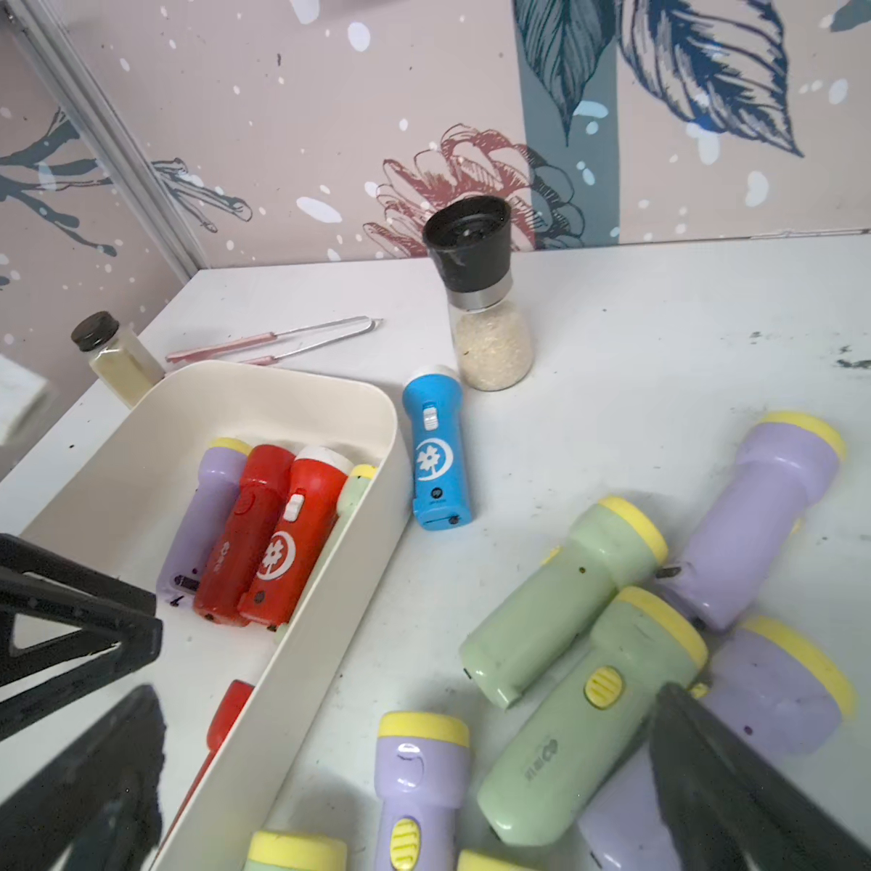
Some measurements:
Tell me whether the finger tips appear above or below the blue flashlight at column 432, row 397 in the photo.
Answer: below
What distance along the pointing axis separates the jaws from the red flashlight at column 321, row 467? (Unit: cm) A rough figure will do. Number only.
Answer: 24
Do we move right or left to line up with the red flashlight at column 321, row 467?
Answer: left
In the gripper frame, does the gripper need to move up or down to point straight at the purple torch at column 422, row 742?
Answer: down
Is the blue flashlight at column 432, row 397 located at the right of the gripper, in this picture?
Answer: yes
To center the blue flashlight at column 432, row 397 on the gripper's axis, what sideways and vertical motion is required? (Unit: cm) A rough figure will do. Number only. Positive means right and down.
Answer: [2, 6]
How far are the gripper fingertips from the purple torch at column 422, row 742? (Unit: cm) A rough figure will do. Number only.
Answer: 15
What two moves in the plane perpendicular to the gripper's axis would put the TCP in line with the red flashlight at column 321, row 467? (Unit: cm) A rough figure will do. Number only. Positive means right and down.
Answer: [-6, 9]
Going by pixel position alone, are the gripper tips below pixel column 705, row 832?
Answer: no
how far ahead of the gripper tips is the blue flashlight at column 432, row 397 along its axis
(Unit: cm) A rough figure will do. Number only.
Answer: 28
